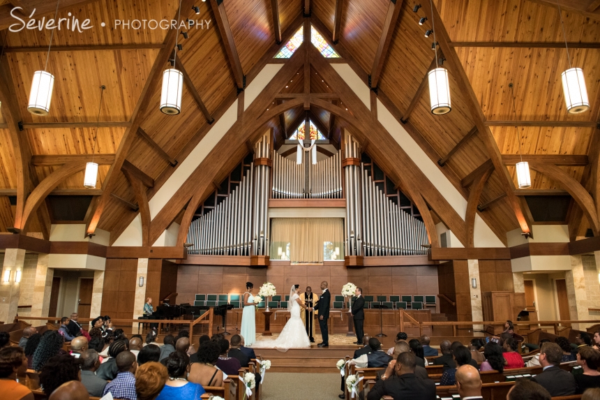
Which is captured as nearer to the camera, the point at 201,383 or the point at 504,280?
the point at 201,383

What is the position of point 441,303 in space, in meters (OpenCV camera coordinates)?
(4.36, 3.19, 12.58)

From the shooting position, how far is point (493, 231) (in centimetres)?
1185

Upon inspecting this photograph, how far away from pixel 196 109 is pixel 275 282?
5.99m

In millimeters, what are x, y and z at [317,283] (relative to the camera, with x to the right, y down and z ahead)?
(586, 2735, 13414)

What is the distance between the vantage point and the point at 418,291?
1291 cm

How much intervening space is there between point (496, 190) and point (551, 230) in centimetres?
181

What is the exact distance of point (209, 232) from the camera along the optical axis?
1313 cm

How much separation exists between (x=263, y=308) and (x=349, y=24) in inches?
346

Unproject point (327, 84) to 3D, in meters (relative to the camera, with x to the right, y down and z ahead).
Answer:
(0.90, -3.75, 13.25)

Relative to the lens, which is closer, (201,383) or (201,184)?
(201,383)

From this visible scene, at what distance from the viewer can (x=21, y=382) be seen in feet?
11.4

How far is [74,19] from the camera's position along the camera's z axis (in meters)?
7.79

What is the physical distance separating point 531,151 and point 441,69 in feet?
16.5

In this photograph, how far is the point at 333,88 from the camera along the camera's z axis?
512 inches

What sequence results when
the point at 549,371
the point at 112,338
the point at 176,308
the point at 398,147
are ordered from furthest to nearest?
1. the point at 398,147
2. the point at 176,308
3. the point at 112,338
4. the point at 549,371

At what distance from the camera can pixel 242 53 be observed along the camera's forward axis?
1211 centimetres

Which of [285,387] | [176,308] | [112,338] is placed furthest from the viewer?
[176,308]

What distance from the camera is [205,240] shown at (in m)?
13.0

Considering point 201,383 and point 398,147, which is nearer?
point 201,383

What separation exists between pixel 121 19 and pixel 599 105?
385 inches

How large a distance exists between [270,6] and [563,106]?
782 cm

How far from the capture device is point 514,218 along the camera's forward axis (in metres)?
11.1
